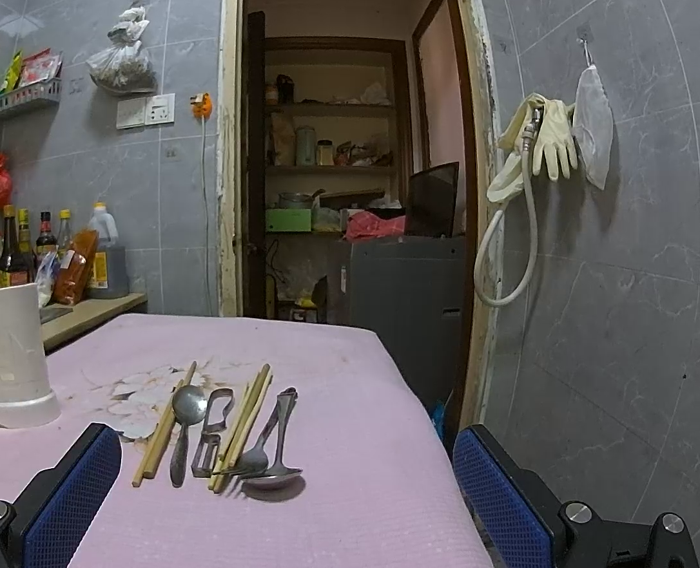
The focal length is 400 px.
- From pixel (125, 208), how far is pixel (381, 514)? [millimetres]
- 1008 millimetres
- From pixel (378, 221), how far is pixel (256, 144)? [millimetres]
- 725 millimetres
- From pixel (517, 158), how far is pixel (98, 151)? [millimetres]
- 1109 millimetres
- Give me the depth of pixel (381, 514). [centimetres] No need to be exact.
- 21 centimetres
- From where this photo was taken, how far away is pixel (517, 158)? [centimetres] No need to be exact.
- 90 centimetres
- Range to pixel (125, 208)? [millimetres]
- 929 millimetres
